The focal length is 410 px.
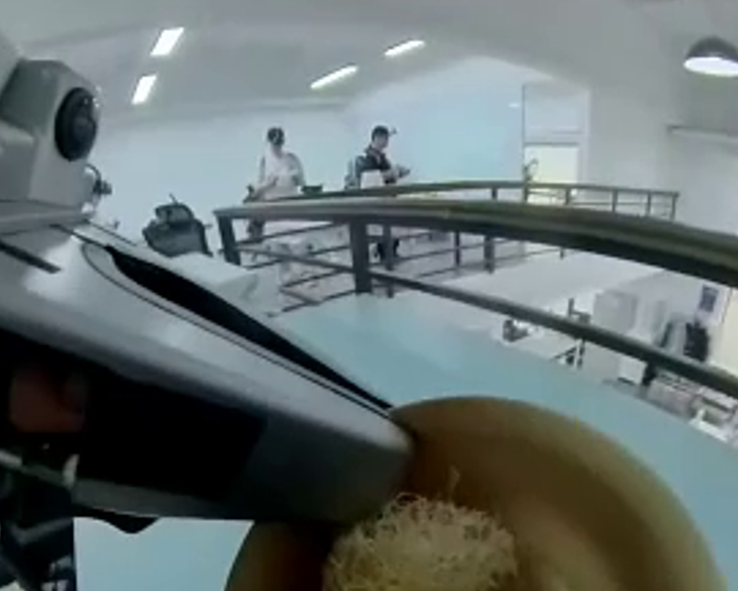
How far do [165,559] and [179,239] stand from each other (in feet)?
9.258

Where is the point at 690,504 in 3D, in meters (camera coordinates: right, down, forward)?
(0.387, 0.217, 0.368)

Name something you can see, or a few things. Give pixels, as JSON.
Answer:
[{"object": "tan wooden bowl", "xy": [597, 540]}]

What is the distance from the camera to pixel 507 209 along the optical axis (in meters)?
0.913

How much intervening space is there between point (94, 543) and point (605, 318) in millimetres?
7981

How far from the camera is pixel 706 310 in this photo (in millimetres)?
6400

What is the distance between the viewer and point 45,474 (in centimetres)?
5.3

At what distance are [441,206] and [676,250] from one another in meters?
0.571

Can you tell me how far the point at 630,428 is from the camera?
0.526 metres

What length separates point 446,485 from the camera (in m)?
0.096

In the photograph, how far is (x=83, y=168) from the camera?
10.2cm

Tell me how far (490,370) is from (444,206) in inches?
19.19

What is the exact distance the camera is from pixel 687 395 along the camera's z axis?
6253mm

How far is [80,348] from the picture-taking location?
0.179 feet

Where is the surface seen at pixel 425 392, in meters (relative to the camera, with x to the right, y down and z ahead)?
(0.093, 0.157, 0.666)
